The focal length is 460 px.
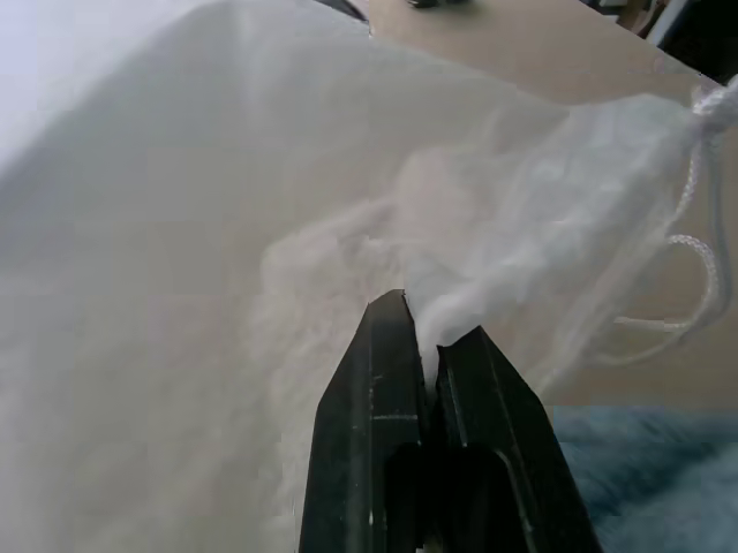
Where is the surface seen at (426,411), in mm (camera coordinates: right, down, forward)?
(8, 19, 63)

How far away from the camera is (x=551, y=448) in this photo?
58mm

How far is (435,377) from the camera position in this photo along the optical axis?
2.65 inches

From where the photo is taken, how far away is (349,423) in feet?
0.202

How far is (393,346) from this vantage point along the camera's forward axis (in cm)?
6.9

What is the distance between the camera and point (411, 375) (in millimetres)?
65

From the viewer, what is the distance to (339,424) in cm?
6.2

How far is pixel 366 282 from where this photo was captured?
0.122m

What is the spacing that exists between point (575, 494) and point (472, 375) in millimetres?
19

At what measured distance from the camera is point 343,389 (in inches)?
2.62

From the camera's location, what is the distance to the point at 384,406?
62 millimetres

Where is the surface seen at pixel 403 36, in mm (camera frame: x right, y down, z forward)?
(29, -208, 385)

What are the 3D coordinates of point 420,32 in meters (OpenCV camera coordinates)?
(0.045, -0.217, 0.398)
